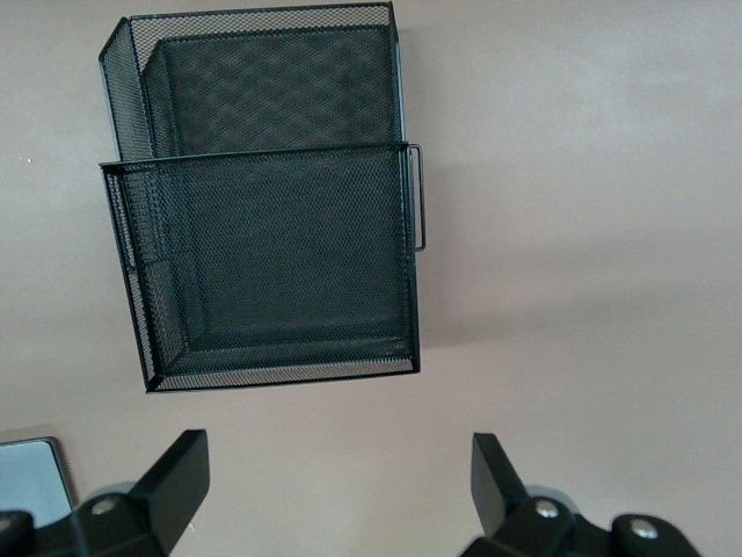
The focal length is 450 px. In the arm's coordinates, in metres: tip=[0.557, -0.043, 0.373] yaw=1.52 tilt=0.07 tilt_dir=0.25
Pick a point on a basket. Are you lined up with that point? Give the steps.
Basket: pixel (261, 182)
Where the gripper would land: (354, 273)
Offset right in the picture ≈ -0.102 m
Offset up in the picture ≈ 0.105 m
Picture right, in the arm's axes = (cos(yaw), sin(yaw)) = (cos(1.52), sin(1.52)) = (0.051, 0.999)
Picture up, in the arm's axes = (-sin(yaw), cos(yaw)) = (-0.999, 0.051)
Move = offset right × picture right + offset up × picture up = -0.102 × (0.051, 0.999) + 0.105 × (-0.999, 0.051) = (-0.110, -0.097) m
Goal = tip + move = (0.557, -0.043) + (-0.110, -0.097) = (0.447, -0.140) m
Length of the move = √((-0.110)² + (-0.097)²) = 0.147 m
Lined up (within 0.02 m)? 0.147 ≥ 0.02, so no
